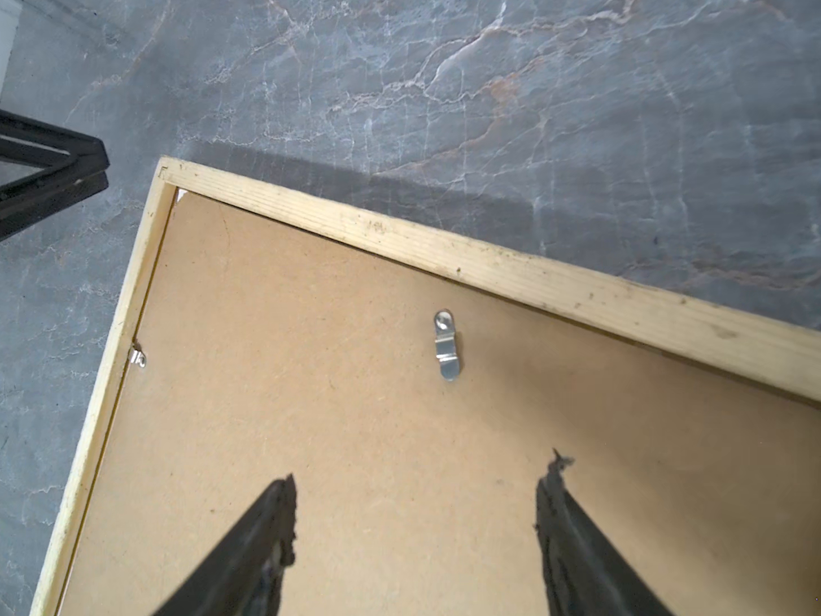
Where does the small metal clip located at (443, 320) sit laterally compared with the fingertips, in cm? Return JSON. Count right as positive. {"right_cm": 1.4}
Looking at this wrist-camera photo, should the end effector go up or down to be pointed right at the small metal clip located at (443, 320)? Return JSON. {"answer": "up"}
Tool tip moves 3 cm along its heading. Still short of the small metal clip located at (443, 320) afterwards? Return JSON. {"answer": true}
